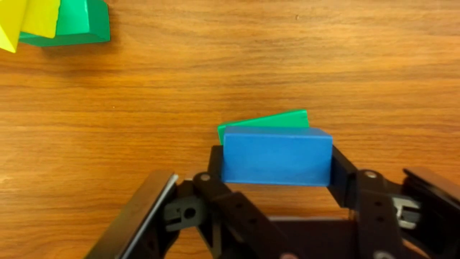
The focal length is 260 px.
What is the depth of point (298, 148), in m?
0.15
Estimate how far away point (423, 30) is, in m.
0.19
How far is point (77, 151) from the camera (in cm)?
21.9
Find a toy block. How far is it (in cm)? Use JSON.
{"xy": [276, 156], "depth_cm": 15.1}
